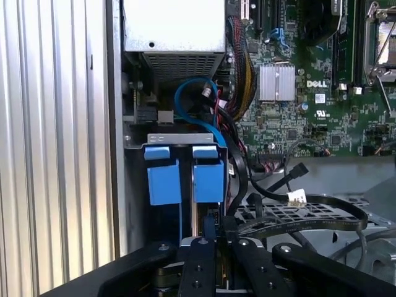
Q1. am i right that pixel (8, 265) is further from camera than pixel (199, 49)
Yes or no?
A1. yes

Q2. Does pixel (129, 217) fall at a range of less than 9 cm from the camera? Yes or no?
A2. no

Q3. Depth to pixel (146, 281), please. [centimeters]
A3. The depth of pixel (146, 281) is 10.1 cm.

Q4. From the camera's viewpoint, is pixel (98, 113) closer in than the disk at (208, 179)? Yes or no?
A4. no

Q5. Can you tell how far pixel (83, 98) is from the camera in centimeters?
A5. Relative to the camera, pixel (83, 98) sits at a depth of 30.7 cm.

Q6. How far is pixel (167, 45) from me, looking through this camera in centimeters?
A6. Pixel (167, 45) lies at roughly 14.9 cm from the camera.

